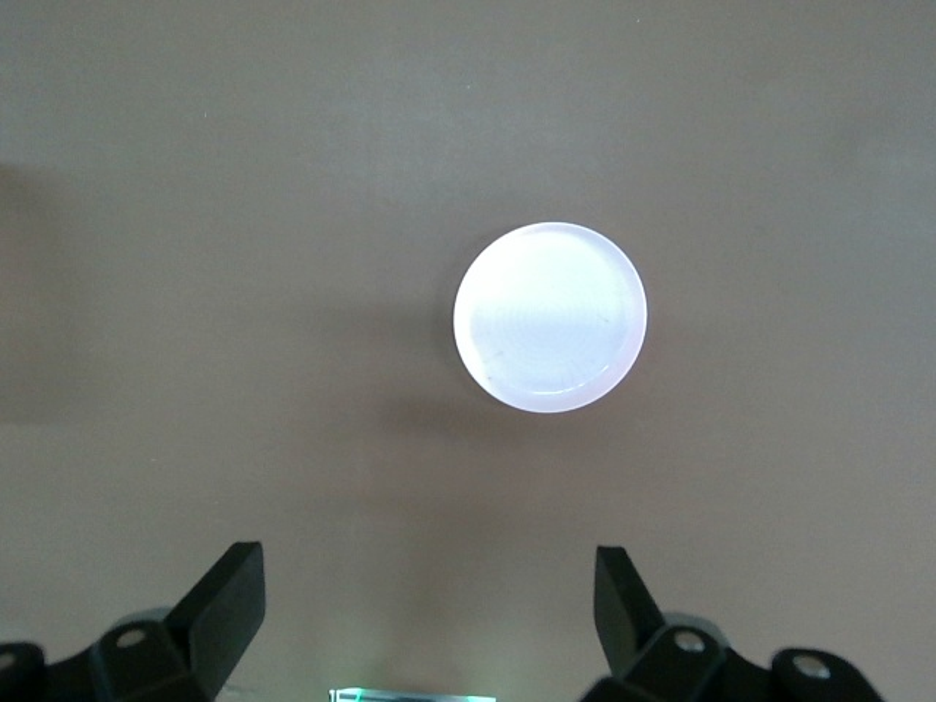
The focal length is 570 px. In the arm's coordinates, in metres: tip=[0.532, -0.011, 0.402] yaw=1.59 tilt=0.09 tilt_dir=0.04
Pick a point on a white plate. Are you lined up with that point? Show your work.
White plate: pixel (550, 303)
Spot straight below the gripper: (455, 330)
Gap right in the image ≈ 0.093 m
Gap up in the image ≈ 0.024 m
Image right, in the arm's axes = (cos(yaw), sin(yaw)) = (cos(1.59), sin(1.59)) = (-0.019, 1.000)
Image up, in the arm's axes = (-sin(yaw), cos(yaw)) = (-1.000, -0.019)
Move = gap right × image right + gap up × image up = 0.093 × (-0.019, 1.000) + 0.024 × (-1.000, -0.019) = (-0.026, 0.093) m
Target = tip + move = (0.532, -0.011) + (-0.026, 0.093) = (0.506, 0.082) m
Distance to move = √((-0.026)² + 0.093²) = 0.097 m
Lined up (within 0.02 m)? 0.097 ≥ 0.02, so no
